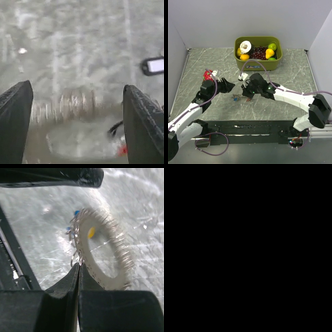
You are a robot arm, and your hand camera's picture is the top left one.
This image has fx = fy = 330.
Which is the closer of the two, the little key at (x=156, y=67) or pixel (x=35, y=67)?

Pixel (x=35, y=67).

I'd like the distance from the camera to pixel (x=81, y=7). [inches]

Roughly 14.7 in.

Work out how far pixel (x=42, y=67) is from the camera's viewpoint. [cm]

Roughly 32.9 cm.

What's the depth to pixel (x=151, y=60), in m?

Roughly 0.409 m.

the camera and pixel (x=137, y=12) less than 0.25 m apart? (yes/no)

No.

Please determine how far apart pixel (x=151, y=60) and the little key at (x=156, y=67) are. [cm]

Roughly 1.2 cm.

